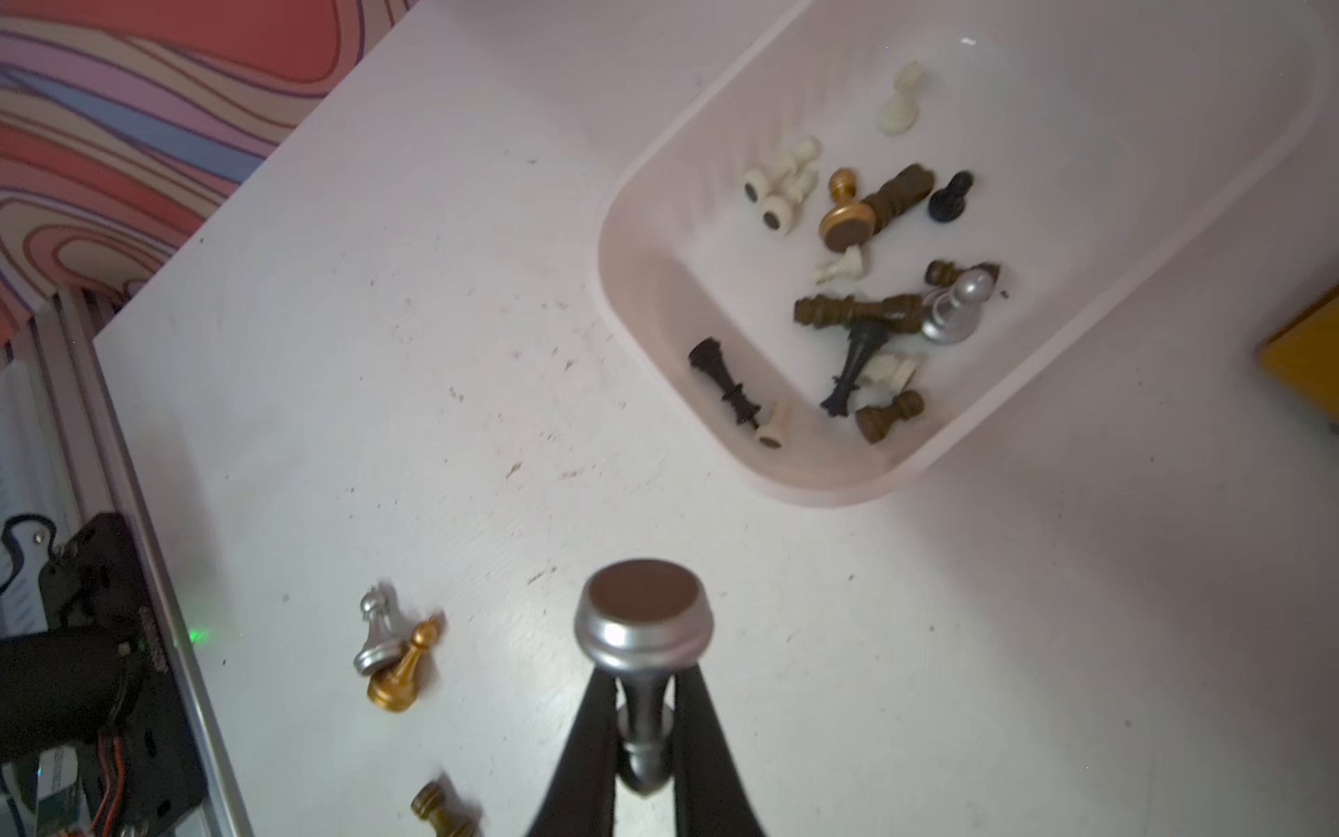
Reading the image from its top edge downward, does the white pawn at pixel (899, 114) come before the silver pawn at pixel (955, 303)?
yes

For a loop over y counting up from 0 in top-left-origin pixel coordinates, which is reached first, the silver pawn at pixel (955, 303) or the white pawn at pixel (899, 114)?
the white pawn

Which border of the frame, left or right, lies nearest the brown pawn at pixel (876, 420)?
right

